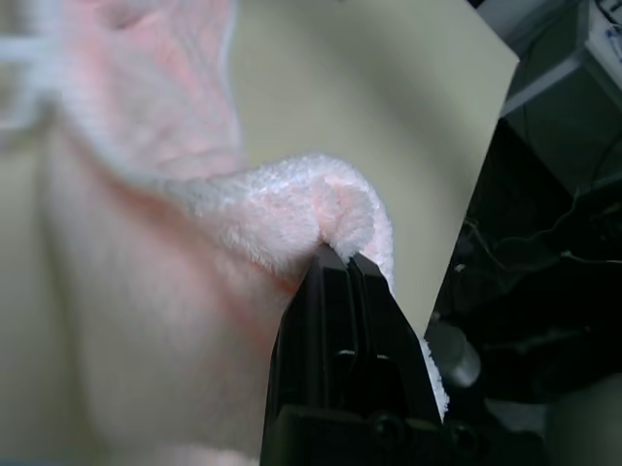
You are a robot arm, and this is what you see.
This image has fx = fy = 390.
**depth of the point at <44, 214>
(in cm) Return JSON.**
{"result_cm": 18.4}

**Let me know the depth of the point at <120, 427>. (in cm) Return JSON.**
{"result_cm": 16.7}

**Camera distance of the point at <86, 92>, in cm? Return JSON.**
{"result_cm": 19.8}

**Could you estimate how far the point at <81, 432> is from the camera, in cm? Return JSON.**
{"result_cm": 16.6}

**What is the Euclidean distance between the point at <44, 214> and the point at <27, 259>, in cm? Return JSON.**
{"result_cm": 2.3}

